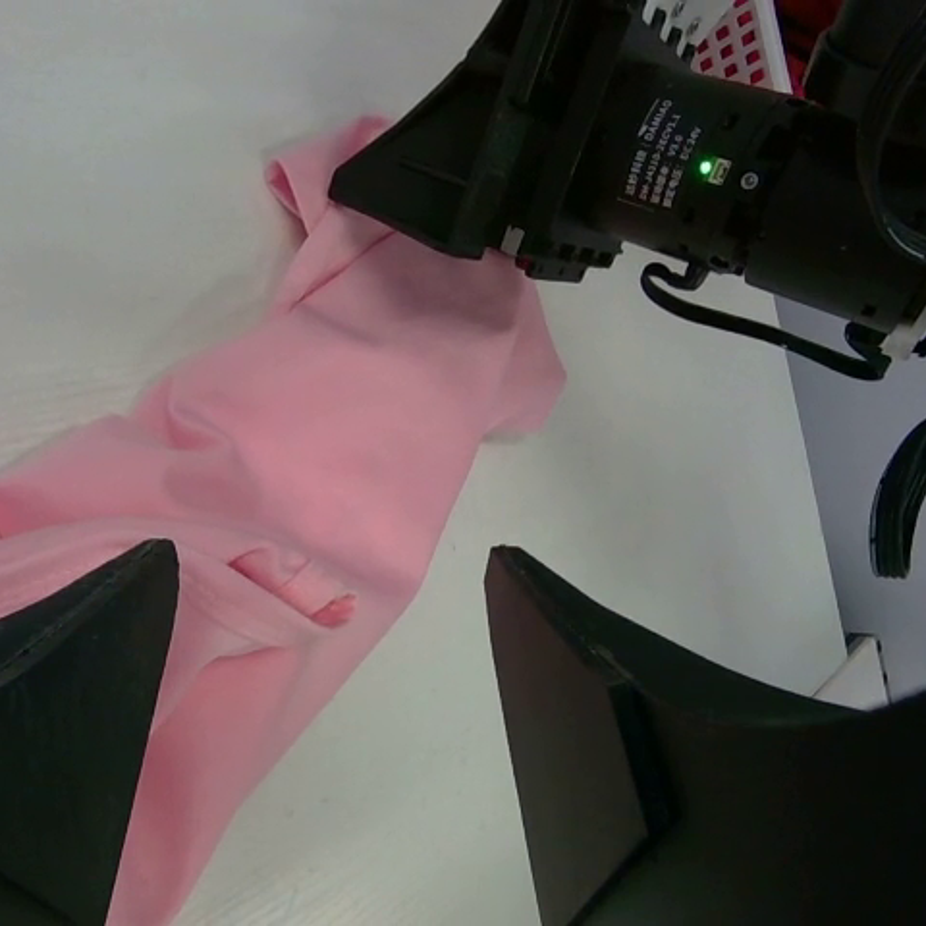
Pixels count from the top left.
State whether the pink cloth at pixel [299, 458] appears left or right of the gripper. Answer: left
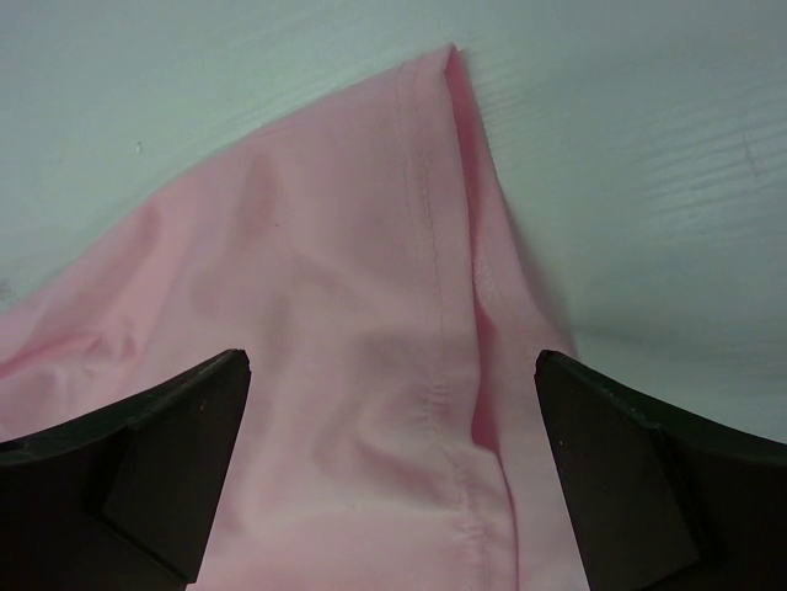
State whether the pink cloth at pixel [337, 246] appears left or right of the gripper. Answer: left
